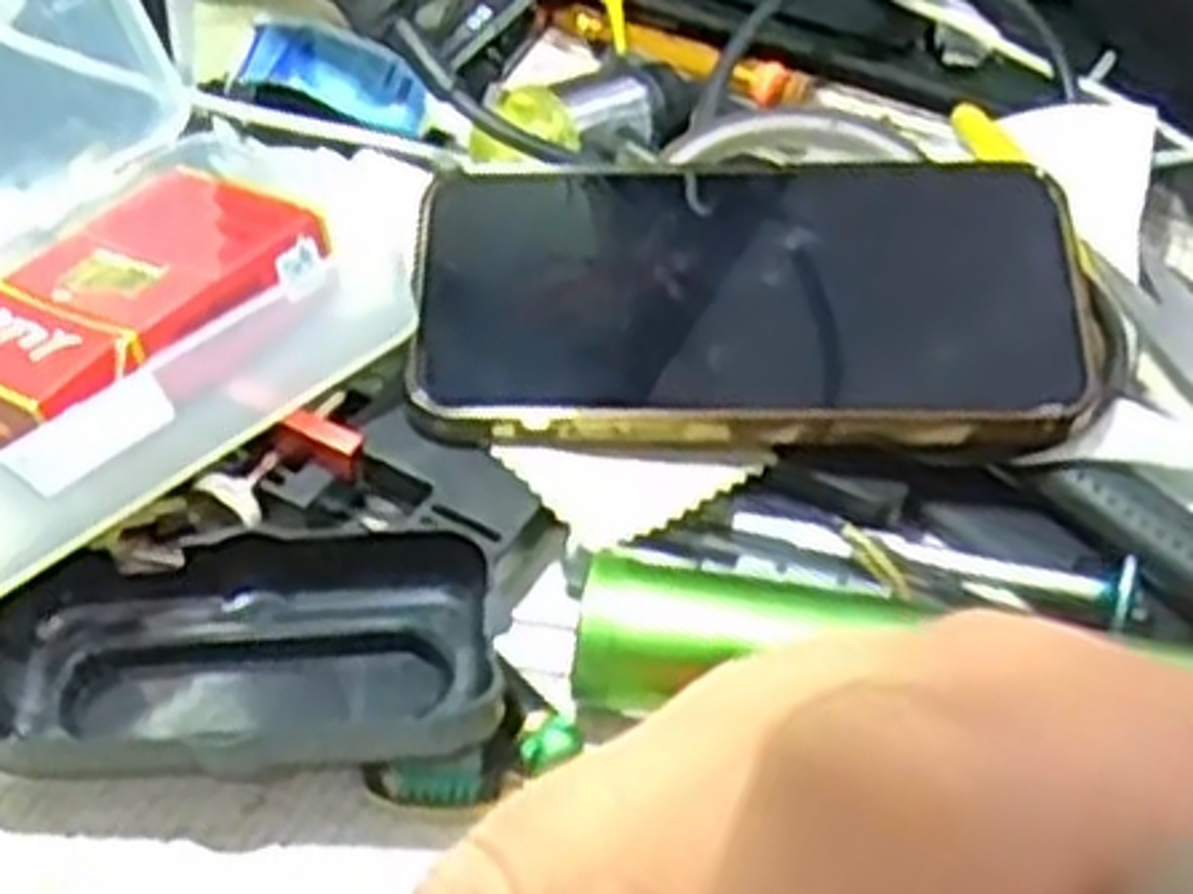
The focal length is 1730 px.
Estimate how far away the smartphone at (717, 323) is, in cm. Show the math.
Edges: (417, 306), (1095, 306)
Physical size parallel to the image plane ≈ 16.6 cm
Apparent size = 1095 - 417 = 678 px
Distance = focal length · physical size / apparent size = 1730 · 16.6 / 678 = 42.4 cm
